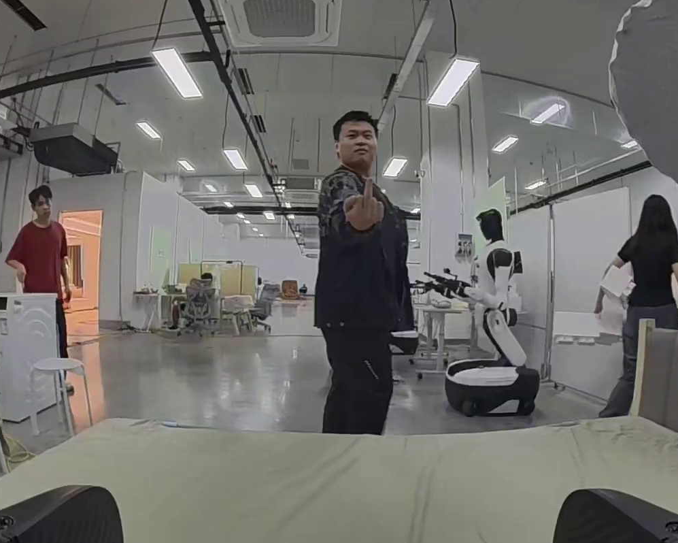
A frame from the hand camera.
Input: depth of the spot at <381, 63>
(Unit: feet)
Output: 22.4ft
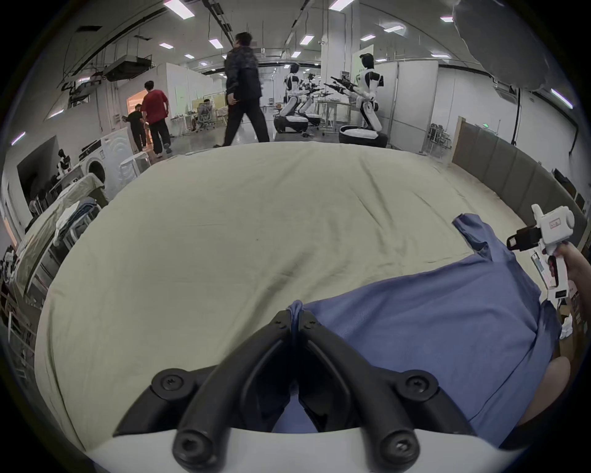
Input: depth of the spot at <166, 171>
(Unit: feet)
Output: 1.9ft
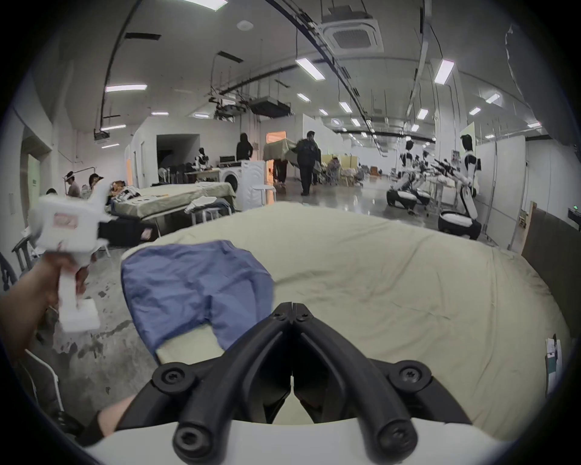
Input: depth of the spot at <307, 295>
(Unit: feet)
Output: 1.2ft
